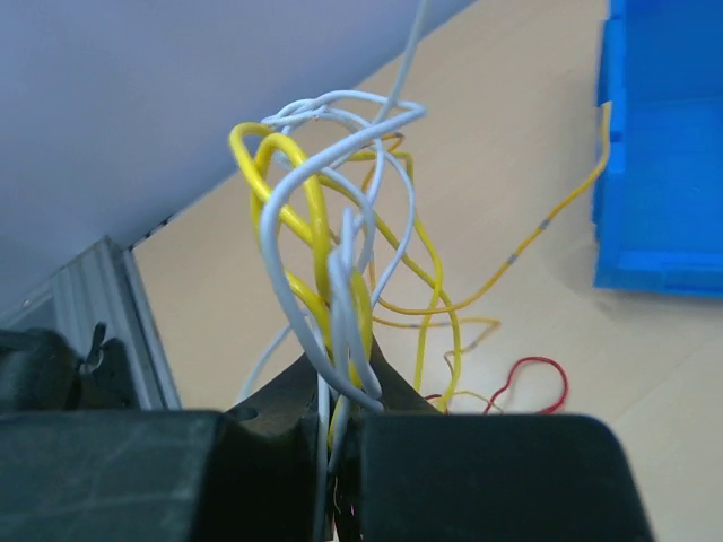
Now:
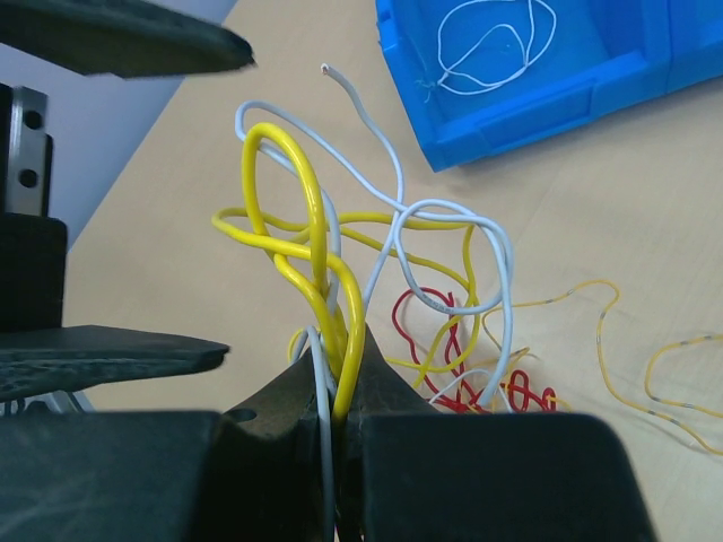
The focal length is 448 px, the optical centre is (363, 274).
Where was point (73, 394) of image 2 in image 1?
[153, 346]
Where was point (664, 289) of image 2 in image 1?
out of view
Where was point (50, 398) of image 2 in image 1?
[131, 341]
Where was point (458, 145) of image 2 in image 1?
[633, 274]
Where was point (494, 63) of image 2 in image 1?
[675, 201]
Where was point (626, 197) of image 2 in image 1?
out of view
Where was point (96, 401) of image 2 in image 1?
[173, 362]
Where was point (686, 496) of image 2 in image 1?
out of view
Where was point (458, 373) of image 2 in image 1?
hidden
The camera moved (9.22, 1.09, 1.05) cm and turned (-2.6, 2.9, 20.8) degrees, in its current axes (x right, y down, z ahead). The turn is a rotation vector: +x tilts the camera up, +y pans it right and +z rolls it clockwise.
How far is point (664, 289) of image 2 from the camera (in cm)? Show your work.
In image 1: out of view, so can't triangulate
Estimated depth: about 25.9 cm
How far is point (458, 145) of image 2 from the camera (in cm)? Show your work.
In image 1: (633, 274)
Lens distortion: small
Without the rotation = (633, 274) rotated by (2.6, -2.9, -20.8) degrees = (584, 165)
Shift in x = 584 - 458 = 126 px
Pixels from centre = 584 - 363 = 221 px
Depth = (focal length * move right - pixels from centre * move ahead) / shift = (448 * 9.22 - 221 * 1.05) / 126 = (4130.56 - 232.05) / 126 = 3898.51 / 126 = 30.9 cm
